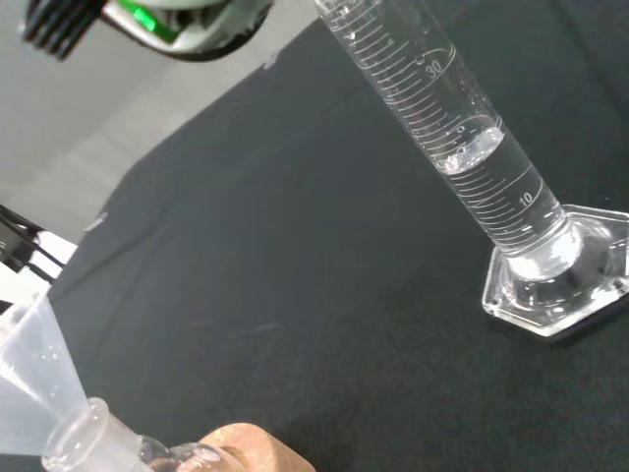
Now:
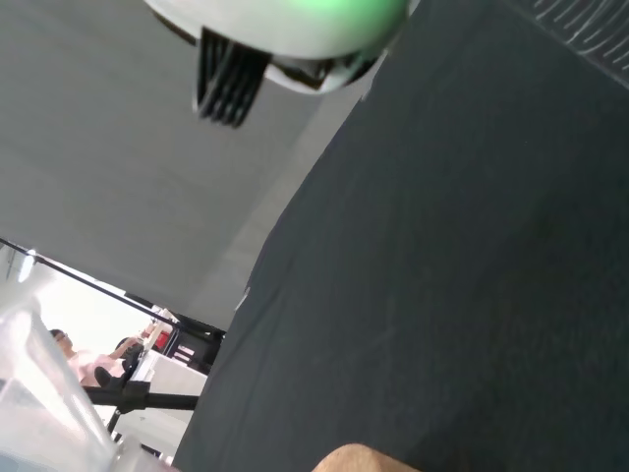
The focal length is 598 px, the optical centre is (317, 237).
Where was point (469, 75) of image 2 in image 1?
[377, 115]
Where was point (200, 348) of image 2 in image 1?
[12, 241]
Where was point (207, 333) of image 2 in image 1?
[22, 227]
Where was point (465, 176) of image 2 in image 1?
[359, 213]
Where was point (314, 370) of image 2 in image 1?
[189, 332]
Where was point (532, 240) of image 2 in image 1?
[403, 296]
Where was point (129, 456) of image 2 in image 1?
[101, 419]
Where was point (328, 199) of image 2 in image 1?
[216, 161]
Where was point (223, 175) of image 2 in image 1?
[87, 74]
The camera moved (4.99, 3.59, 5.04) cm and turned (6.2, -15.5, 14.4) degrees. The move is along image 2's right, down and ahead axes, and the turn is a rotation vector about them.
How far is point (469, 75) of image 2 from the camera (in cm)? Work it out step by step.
Same point in image 1: (377, 115)
Lens distortion: small
With the camera's turn undone = (377, 115) rotated by (-6.2, 15.5, -14.4) degrees = (518, 143)
Shift in y = 143 - 75 = 68 px
Pixels from centre = 143 - 237 = -94 px
Depth = (focal length × move down - pixels from centre × move ahead) / shift = (598 × 3.59 - (-94) × 5.04) / 68 = (2146.82 - (-473.76)) / 68 = 2620.58 / 68 = 38.5 cm
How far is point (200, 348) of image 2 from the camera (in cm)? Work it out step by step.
Same point in image 1: (12, 241)
Lens distortion: small
With the camera's turn undone = (12, 241) rotated by (-6.2, 15.5, -14.4) degrees = (209, 353)
Shift in x = 209 - 200 = 9 px, too small to triangulate
Estimated depth ≈ 374.7 cm
